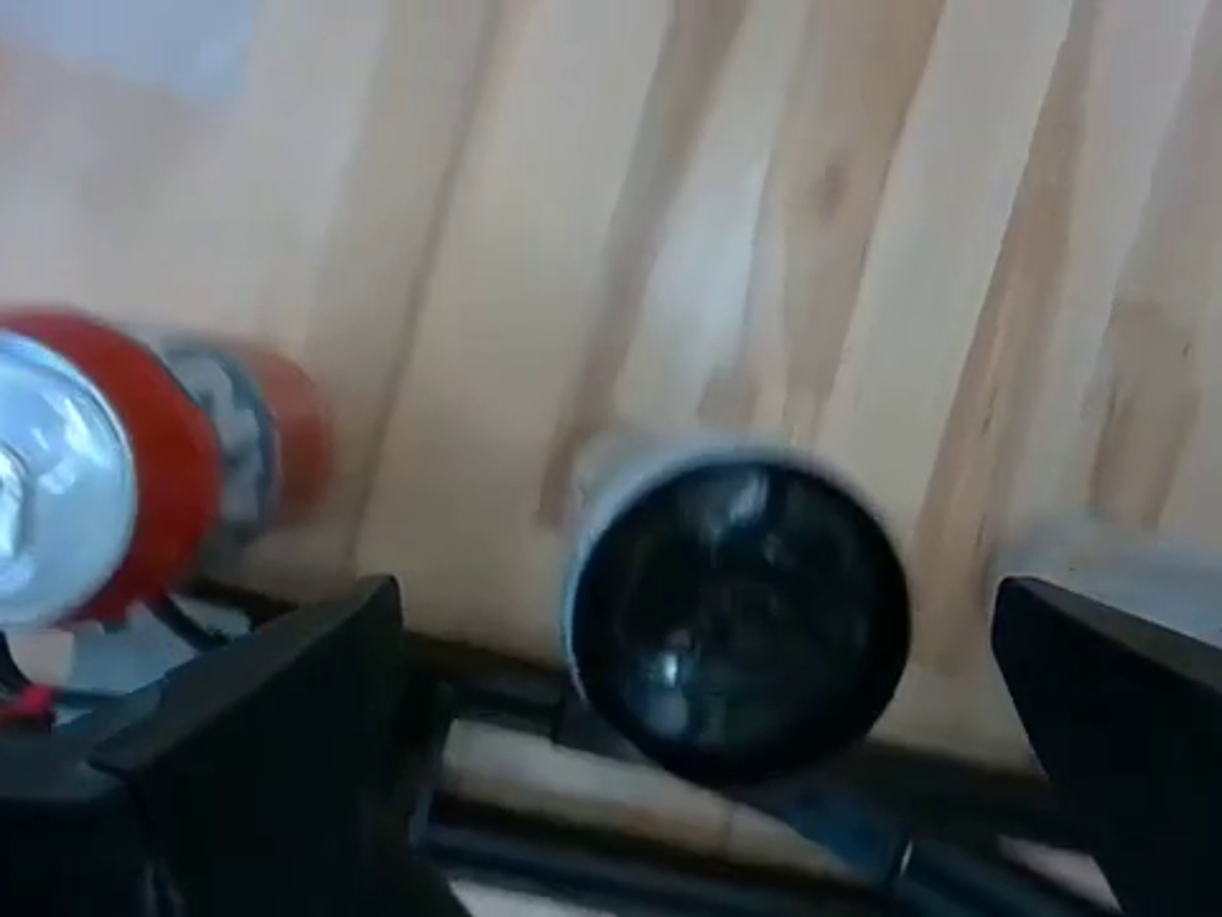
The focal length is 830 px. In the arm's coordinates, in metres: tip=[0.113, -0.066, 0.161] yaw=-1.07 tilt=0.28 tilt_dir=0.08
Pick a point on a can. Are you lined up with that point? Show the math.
Can: pixel (70, 454)
Spot straight below the gripper: (600, 478)
Error right in the image ≈ -0.106 m
Error up in the image ≈ 0.017 m
Image right, in the arm's axes = (cos(yaw), sin(yaw)) = (cos(-1.07), sin(-1.07)) = (0.480, -0.877)
Image up, in the arm's axes = (-sin(yaw), cos(yaw)) = (0.877, 0.480)
Move = error right × image right + error up × image up = -0.106 × (0.480, -0.877) + 0.017 × (0.877, 0.480) = (-0.036, 0.101) m
New position = tip + move = (0.113, -0.066) + (-0.036, 0.101) = (0.077, 0.035) m
Length of the move = √((-0.036)² + 0.101²) = 0.107 m
Lined up (within 0.02 m)? 0.107 ≥ 0.02, so no
